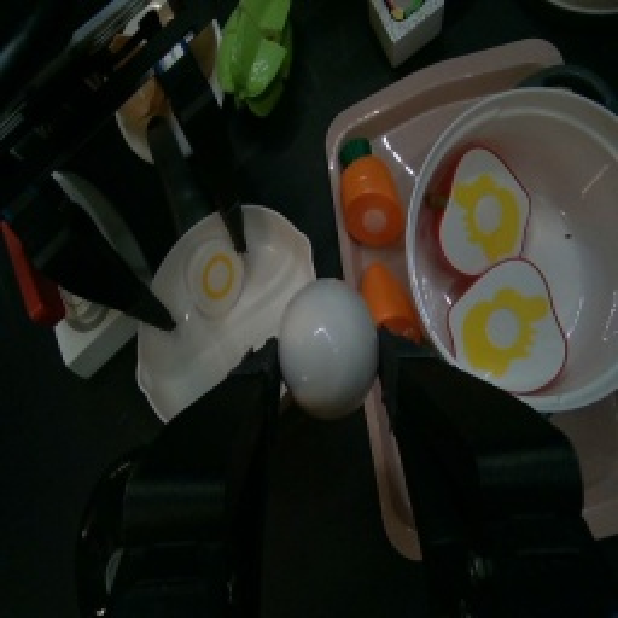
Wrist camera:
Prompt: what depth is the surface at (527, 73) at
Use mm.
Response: 240 mm, roughly.

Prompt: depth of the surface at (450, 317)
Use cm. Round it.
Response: It's roughly 21 cm from the lens.

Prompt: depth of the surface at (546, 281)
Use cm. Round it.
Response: The surface at (546, 281) sits about 20 cm away.

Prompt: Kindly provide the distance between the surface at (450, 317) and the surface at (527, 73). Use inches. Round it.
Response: They're about 5 in apart.

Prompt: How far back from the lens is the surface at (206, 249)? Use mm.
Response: Somewhere near 245 mm.

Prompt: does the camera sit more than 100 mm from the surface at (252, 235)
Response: yes

